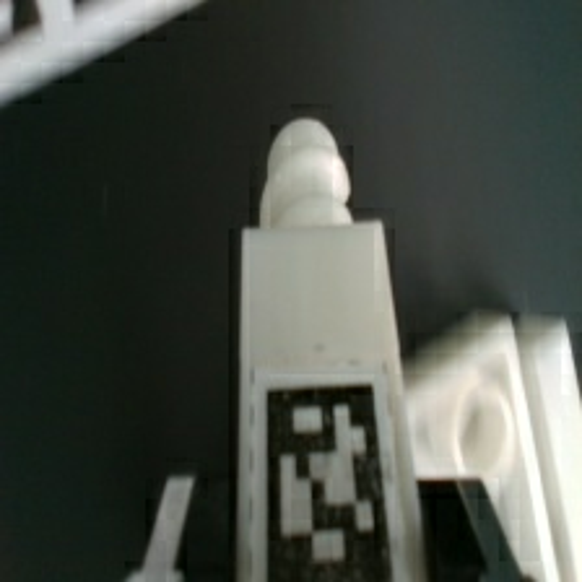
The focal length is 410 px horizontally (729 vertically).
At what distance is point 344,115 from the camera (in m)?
0.211

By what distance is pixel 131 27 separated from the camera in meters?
0.190

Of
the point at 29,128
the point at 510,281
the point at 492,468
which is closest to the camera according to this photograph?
the point at 29,128

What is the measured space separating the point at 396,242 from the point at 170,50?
0.411 ft

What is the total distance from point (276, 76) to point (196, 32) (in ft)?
0.132

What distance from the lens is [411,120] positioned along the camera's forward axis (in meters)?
0.218

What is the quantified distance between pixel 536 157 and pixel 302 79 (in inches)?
5.30

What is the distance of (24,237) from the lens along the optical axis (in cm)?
18.4

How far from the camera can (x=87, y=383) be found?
7.44 inches

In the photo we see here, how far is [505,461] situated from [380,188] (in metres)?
0.099

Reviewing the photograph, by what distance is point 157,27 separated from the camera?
0.194 m

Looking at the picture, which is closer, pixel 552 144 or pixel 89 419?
pixel 89 419

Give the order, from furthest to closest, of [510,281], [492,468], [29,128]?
[510,281]
[492,468]
[29,128]

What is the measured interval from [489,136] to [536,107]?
30mm

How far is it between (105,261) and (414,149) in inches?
6.20

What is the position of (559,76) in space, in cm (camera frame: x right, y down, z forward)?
(15.0, -6.7, 23.3)

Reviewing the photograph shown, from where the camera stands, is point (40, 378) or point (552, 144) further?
point (552, 144)

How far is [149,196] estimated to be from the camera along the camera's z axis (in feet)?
0.635

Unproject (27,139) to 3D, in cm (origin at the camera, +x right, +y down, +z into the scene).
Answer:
(-12.0, -3.7, 18.5)

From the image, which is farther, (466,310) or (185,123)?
(466,310)

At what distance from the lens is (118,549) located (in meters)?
0.192

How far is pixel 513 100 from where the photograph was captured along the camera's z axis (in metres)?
0.228

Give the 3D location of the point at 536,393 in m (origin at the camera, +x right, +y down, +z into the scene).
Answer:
(0.121, 0.030, 0.207)
